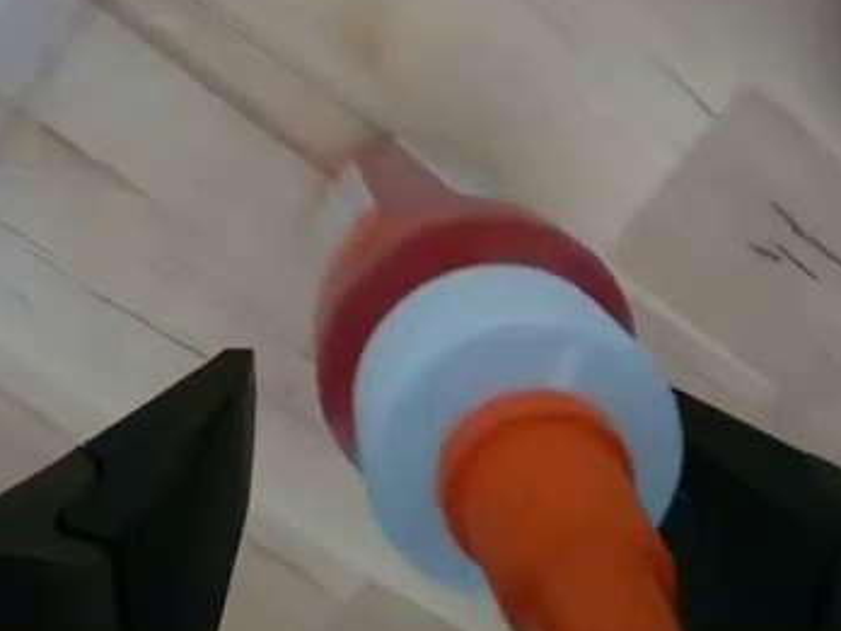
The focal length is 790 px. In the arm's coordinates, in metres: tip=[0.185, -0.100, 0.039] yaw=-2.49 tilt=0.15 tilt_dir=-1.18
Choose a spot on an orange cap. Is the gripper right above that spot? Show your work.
Orange cap: at (557, 501)
Going straight down, the gripper lands at: (421, 384)
Gap right in the image ≈ 0.003 m
Gap up in the image ≈ 0.011 m, ignoring height (the point only appears below the landing spot because of the viewpoint)
Image right, in the arm's axes = (cos(yaw), sin(yaw)) = (cos(-2.49), sin(-2.49)) = (-0.795, -0.606)
Image up, in the arm's axes = (-sin(yaw), cos(yaw)) = (0.606, -0.795)
Move = gap right × image right + gap up × image up = 0.003 × (-0.795, -0.606) + 0.011 × (0.606, -0.795) = (0.004, -0.011) m
New position = tip + move = (0.185, -0.100) + (0.004, -0.011) = (0.189, -0.111) m
Distance to move = √(0.004² + (-0.011)²) = 0.012 m
Lined up (within 0.02 m)? 0.012 < 0.02, so yes
